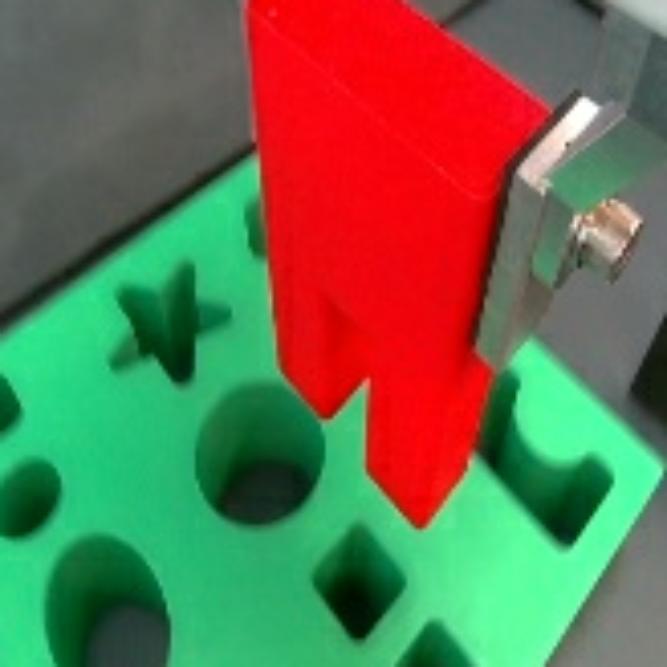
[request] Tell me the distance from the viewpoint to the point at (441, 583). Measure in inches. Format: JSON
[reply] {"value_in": 9.2}
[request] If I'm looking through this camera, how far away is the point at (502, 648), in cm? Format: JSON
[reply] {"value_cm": 22.3}
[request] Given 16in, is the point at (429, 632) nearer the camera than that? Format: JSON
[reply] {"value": true}
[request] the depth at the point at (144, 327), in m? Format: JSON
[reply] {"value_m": 0.317}
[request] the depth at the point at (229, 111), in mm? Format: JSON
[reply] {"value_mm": 412}
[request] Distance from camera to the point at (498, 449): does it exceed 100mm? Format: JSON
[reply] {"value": true}
